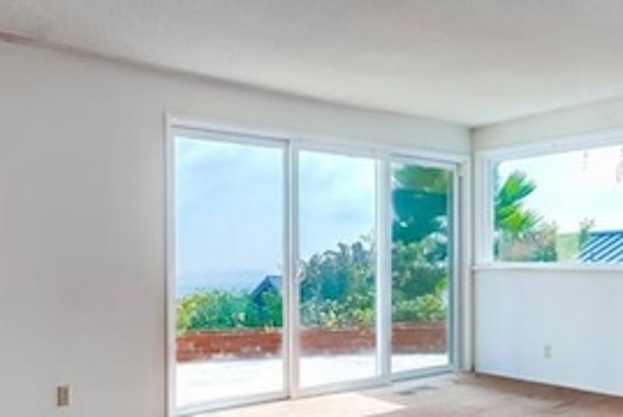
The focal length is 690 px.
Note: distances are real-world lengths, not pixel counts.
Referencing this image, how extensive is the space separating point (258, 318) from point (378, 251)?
133 centimetres

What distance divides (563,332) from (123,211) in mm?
3609

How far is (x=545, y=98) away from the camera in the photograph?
5274 mm

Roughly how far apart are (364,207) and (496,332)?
5.67ft

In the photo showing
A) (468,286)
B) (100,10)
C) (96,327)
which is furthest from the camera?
(468,286)

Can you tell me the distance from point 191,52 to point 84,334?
1.77 metres

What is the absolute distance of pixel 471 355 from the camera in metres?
6.28

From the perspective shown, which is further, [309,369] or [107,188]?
[309,369]

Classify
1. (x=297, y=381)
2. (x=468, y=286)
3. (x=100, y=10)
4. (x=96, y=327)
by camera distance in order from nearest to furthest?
(x=100, y=10) < (x=96, y=327) < (x=297, y=381) < (x=468, y=286)

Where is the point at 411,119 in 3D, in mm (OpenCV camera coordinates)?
(868, -751, 5962)

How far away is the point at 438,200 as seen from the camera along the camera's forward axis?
6.27 m

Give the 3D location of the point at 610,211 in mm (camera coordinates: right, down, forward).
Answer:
(2344, 38, 5302)

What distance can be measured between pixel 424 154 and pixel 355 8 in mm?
2824

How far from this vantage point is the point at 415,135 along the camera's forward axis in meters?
6.00

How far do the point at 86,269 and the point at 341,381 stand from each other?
7.49ft

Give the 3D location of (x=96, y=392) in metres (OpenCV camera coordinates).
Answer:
(-1.28, 1.11, 4.07)

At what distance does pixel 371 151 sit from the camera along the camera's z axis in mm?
5675

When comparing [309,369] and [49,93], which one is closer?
[49,93]

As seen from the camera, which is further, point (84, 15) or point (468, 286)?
point (468, 286)

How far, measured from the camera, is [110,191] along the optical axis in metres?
4.19

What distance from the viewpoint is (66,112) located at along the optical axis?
4068mm

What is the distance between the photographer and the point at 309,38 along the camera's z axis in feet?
12.6

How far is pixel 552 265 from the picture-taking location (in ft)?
18.6
